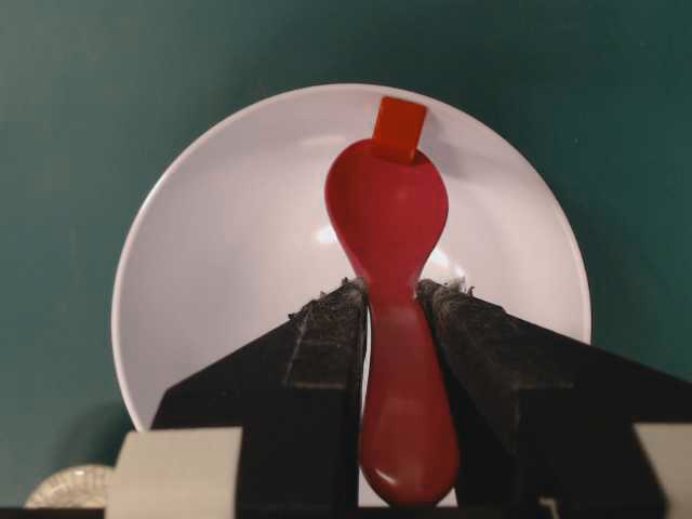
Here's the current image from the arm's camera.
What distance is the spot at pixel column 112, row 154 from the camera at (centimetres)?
Its depth is about 28.9 centimetres.
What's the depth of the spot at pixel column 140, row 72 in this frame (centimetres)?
I'd say 28.7 centimetres.
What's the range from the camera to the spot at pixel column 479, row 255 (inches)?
I'd estimate 10.4 inches.
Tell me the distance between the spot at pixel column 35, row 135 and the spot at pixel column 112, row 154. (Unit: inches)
Best guess: 1.3 inches.
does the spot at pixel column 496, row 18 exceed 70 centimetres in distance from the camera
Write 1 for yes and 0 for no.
0
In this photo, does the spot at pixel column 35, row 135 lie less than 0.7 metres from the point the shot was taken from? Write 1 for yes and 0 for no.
1
